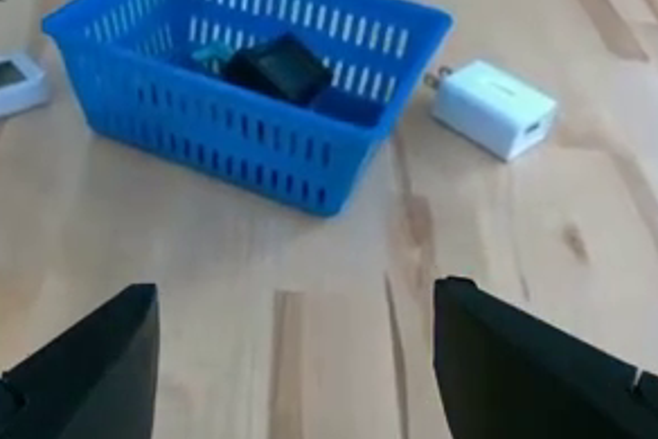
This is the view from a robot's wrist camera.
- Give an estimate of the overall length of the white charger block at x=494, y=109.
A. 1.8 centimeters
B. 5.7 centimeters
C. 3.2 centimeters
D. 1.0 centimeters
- B
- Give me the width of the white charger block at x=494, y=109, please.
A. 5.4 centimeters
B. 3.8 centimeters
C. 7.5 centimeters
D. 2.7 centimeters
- B
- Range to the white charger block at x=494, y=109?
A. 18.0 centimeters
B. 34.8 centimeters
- B
